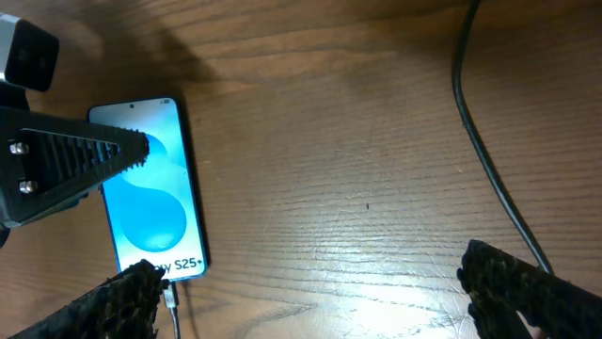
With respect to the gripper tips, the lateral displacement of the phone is 5 in left.
